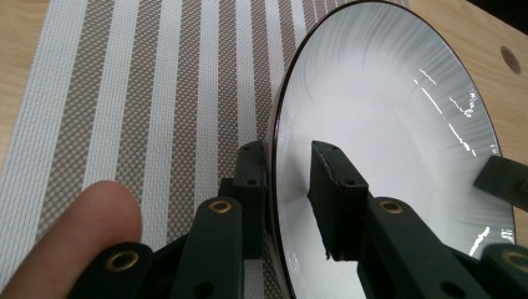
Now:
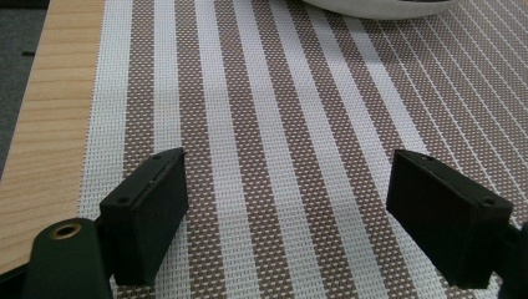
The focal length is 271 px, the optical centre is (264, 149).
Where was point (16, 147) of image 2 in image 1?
out of view
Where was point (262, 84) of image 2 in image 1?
out of view
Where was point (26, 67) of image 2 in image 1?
out of view
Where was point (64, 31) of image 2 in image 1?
out of view
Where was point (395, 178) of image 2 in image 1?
on the gripper
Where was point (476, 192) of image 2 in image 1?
on the gripper
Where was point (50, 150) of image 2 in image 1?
out of view
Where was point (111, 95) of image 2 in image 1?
out of view
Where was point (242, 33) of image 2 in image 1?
out of view
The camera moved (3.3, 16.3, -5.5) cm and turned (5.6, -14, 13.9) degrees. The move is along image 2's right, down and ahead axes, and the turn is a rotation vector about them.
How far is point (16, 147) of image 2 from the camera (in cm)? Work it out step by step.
Match in image 1: out of view, so can't triangulate
Depth ≈ 10.5 cm
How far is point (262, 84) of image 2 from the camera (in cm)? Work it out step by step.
Match in image 1: out of view, so can't triangulate
Depth ≈ 13.6 cm
